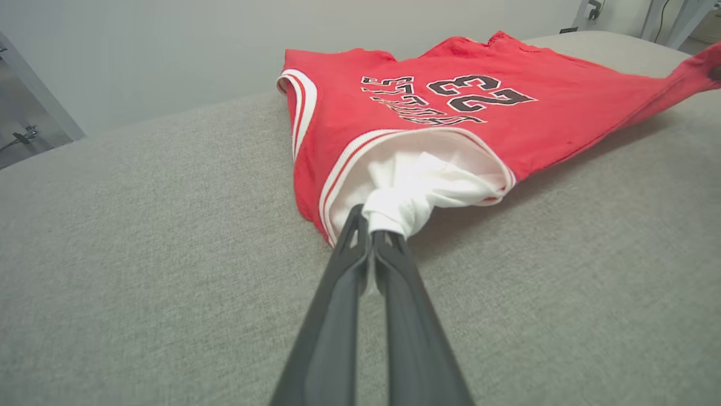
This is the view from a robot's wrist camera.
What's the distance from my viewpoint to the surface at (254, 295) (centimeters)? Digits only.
15.9
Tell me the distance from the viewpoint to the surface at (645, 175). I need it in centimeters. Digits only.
20.9
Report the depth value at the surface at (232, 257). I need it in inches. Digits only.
6.9
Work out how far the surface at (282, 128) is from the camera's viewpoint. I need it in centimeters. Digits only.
27.6
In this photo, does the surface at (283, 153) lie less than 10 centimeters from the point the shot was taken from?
no
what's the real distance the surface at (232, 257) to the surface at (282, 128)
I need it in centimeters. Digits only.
14.6
